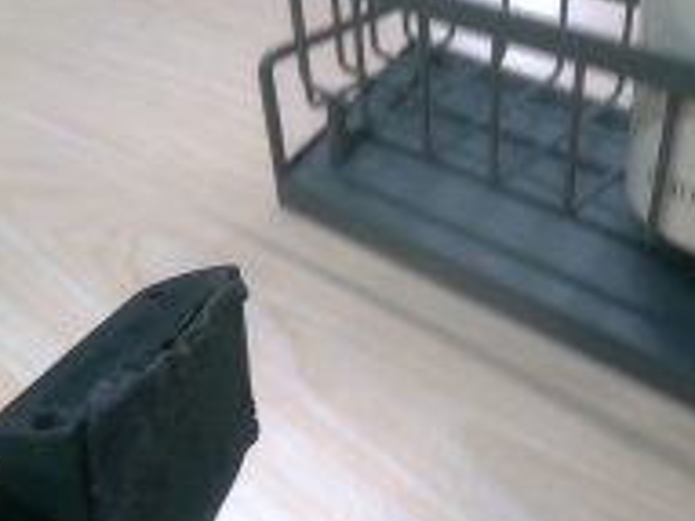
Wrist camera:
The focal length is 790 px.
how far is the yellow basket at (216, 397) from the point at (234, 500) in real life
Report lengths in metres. no yellow basket in view
Measure how far the point at (576, 5) and the basket at (656, 205) are from each other. Report lengths in metres. 0.328m
how far is the point at (332, 132) from the point at (547, 5) in real life
Report lengths in metres. 0.257m
